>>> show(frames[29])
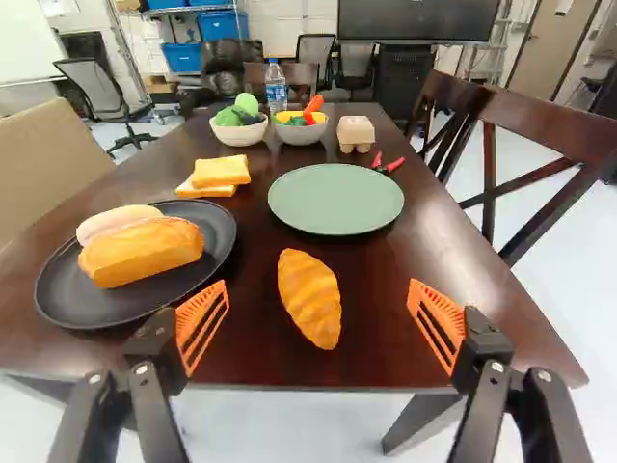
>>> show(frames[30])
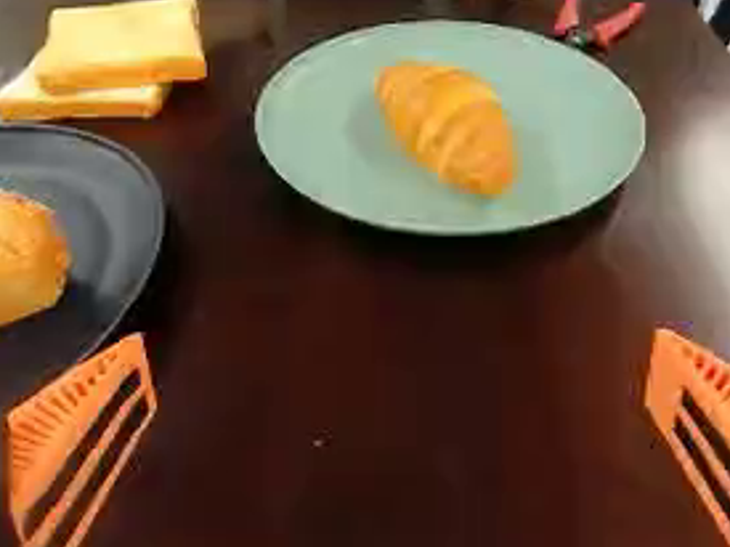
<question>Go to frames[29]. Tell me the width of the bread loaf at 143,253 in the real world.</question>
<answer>70 millimetres</answer>
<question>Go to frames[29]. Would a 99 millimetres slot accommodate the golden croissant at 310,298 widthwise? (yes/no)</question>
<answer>yes</answer>
